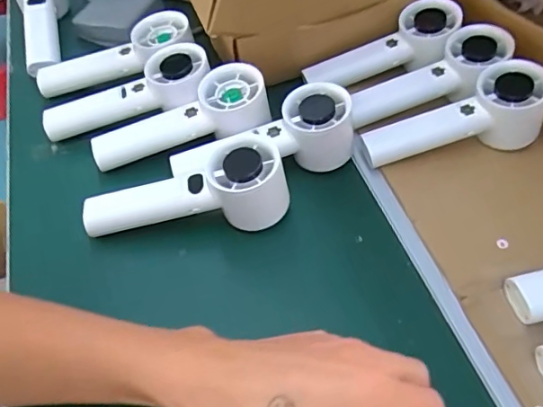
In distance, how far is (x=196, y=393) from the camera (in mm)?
260

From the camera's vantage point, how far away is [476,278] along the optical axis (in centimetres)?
38.1

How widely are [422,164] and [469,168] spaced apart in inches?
1.50

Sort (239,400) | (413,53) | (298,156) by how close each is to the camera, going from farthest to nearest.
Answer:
(413,53) > (298,156) > (239,400)

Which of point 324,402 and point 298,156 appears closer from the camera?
point 324,402

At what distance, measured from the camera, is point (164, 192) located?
0.396m

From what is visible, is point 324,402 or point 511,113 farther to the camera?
point 511,113

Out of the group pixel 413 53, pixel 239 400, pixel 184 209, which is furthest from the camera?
pixel 413 53

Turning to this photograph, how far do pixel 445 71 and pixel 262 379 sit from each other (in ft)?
1.103

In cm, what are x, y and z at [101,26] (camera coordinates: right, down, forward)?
(-18.6, -19.4, 55.3)

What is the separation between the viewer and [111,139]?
1.491 ft

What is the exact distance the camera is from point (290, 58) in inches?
19.54

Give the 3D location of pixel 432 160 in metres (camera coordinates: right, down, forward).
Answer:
(0.139, -0.037, 0.443)

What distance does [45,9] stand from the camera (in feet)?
1.843

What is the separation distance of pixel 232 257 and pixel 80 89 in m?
0.233

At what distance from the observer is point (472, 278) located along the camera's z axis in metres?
0.382

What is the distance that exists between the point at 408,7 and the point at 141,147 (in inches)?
11.33

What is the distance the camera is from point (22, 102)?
1.695ft

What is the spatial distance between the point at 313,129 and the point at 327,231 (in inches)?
3.56

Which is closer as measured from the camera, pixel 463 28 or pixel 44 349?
pixel 44 349

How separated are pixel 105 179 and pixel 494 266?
32.6 cm

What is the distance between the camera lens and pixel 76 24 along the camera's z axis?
0.563m

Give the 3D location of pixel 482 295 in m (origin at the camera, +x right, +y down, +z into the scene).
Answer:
(0.152, 0.066, 0.373)
